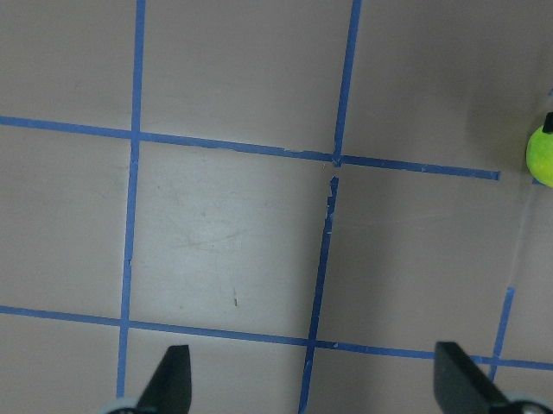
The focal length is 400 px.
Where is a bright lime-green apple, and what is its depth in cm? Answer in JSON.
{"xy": [540, 144], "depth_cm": 43.2}
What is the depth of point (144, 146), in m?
0.47
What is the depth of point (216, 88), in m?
0.46
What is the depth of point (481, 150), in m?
0.47
